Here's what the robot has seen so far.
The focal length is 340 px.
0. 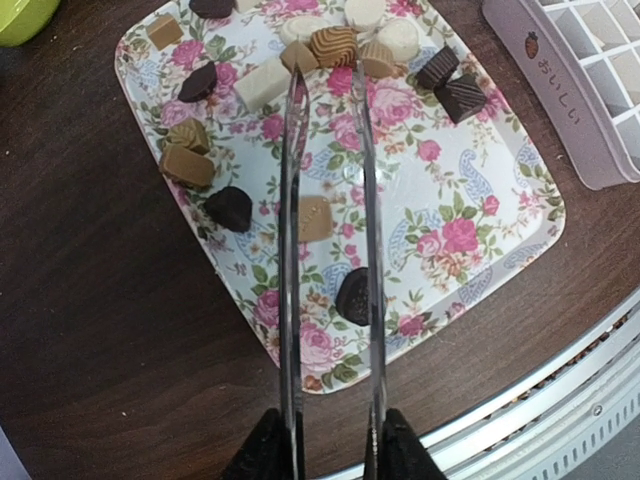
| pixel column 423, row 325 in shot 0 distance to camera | 19.3 centimeters |
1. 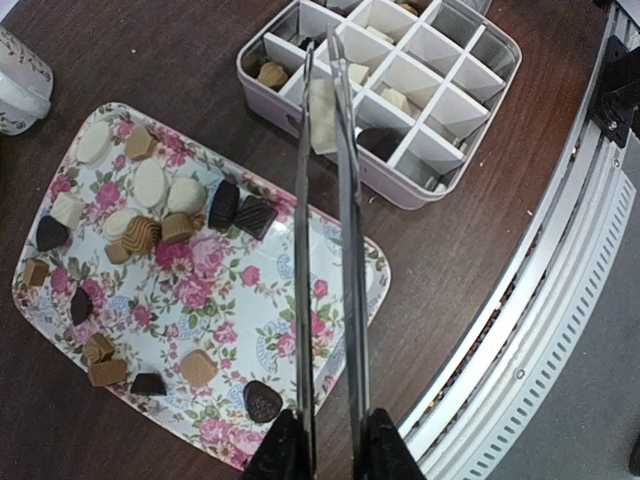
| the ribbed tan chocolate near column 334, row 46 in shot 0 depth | 17.7 centimeters |
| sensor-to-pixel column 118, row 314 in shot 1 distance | 24.2 centimeters |
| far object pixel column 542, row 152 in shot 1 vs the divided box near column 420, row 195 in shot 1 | Pixel column 542, row 152 in shot 1 |
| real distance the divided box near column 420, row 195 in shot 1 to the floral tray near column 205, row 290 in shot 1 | 17.5 centimeters |
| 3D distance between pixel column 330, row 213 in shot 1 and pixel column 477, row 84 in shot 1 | 17.7 centimeters |
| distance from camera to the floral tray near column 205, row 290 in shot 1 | 24.9 centimeters |
